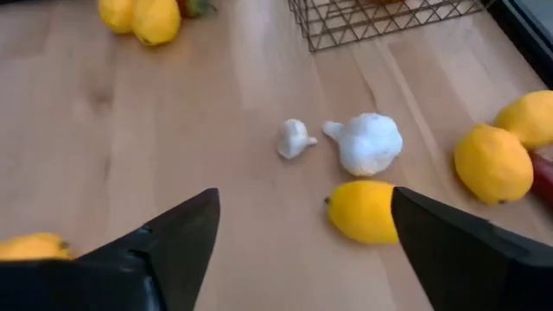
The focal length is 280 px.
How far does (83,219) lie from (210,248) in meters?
0.227

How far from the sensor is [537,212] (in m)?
0.247

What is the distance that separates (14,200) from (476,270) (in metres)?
0.363

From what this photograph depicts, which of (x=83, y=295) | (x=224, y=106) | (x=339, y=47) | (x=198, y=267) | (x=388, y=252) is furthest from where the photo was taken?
(x=339, y=47)

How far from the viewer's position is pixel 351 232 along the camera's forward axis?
0.224 meters

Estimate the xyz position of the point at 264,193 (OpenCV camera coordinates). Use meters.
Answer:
(-0.011, 0.037, 0.264)

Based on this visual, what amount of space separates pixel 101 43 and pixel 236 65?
0.598 feet

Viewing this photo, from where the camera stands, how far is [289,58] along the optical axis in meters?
0.335

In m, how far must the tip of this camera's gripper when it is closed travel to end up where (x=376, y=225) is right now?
0.126

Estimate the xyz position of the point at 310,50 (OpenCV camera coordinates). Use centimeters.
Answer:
(4.1, -12.6, 33.9)

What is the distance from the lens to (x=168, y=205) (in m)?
0.262

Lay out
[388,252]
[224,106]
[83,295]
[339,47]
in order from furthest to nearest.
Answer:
[339,47] → [224,106] → [388,252] → [83,295]

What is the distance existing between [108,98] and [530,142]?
42.7cm

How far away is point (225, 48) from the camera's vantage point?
0.346 m

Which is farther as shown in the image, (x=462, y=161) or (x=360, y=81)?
(x=360, y=81)

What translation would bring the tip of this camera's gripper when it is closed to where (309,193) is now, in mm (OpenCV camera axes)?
(20, 18, 153)

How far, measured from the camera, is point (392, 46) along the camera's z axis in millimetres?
339

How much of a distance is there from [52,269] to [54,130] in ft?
1.120

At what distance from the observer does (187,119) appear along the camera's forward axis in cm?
30.2

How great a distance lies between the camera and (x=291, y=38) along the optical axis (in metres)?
0.349

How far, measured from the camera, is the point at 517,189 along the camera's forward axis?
223 millimetres

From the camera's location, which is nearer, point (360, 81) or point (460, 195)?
point (460, 195)

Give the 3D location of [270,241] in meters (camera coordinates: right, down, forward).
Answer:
(-0.006, 0.076, 0.245)

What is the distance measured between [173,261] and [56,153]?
300 millimetres

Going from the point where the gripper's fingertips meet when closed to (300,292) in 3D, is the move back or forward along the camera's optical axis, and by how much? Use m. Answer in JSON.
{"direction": "forward", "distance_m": 0.118}

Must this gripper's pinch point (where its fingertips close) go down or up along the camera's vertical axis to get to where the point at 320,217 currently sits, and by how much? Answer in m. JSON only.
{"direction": "down", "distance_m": 0.038}
